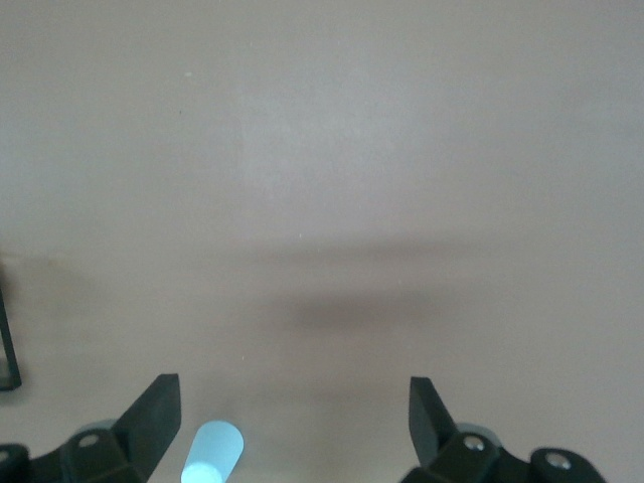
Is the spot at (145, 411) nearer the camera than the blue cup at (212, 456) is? yep
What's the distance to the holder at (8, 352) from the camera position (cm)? Close to 57.9 cm.
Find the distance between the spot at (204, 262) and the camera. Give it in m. That's 0.556 m.
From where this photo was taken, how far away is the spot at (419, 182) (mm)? Its depth is about 531 mm.
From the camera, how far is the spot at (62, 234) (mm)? Depth: 555 mm.
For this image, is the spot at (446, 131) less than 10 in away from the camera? nope
